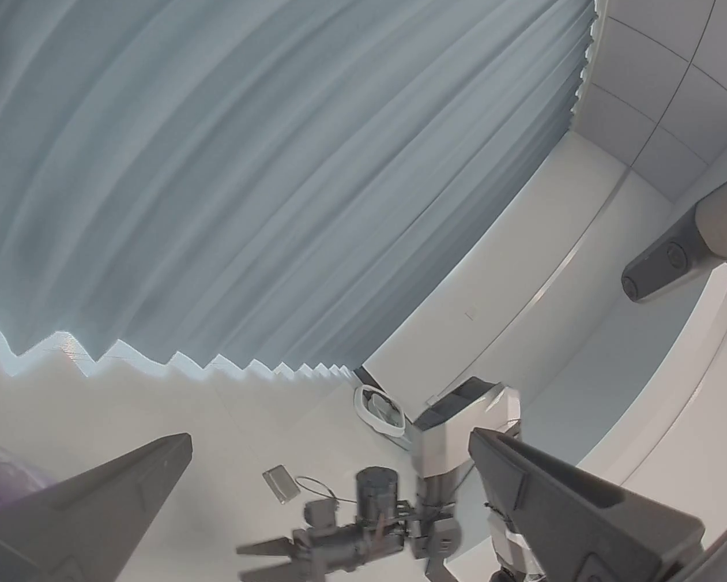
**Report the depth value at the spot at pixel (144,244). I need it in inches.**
Roughly 22.7 in.

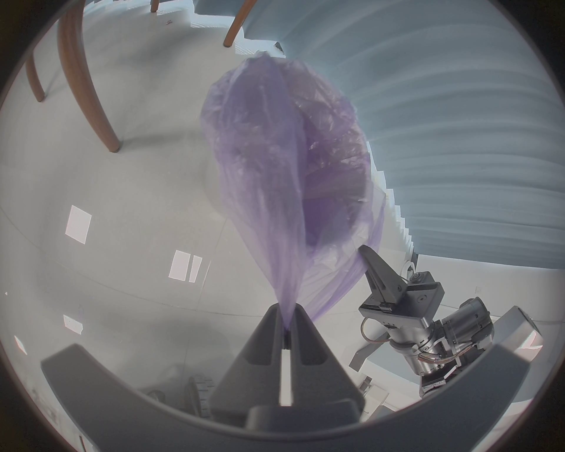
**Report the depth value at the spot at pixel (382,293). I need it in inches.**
Roughly 6.7 in.

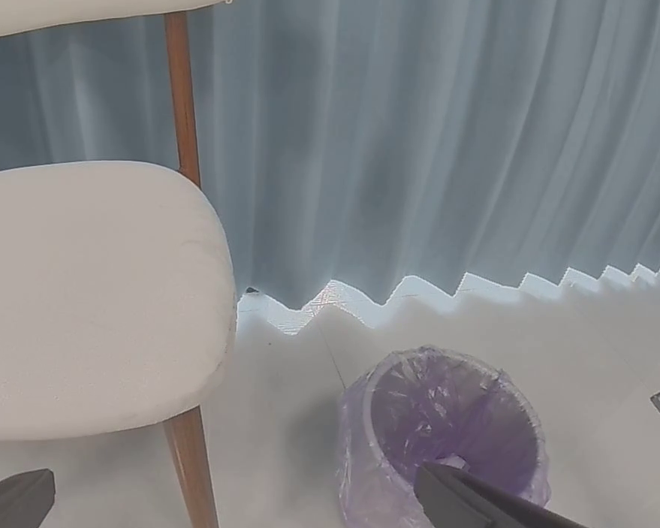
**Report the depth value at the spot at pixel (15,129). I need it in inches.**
Roughly 18.8 in.

